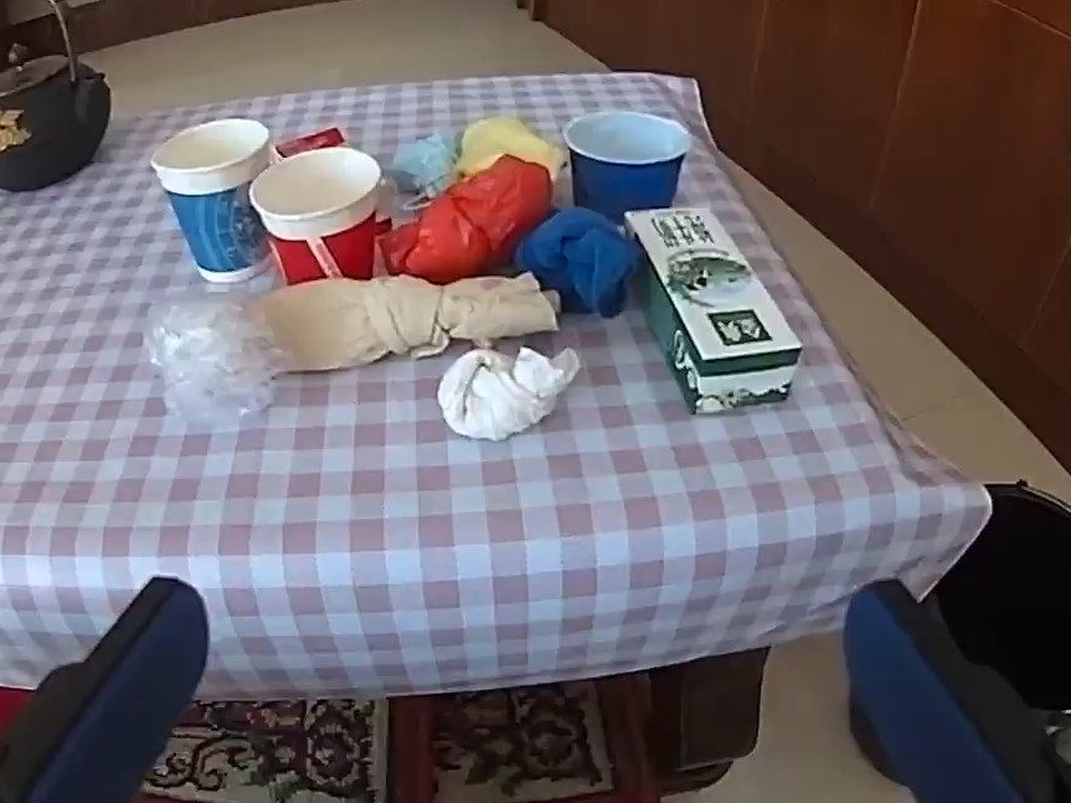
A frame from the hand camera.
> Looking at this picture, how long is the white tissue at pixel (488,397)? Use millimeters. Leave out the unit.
55
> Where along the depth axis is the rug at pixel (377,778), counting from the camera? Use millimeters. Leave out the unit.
537
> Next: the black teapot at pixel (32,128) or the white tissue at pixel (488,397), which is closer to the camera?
white tissue
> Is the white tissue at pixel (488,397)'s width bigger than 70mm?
no
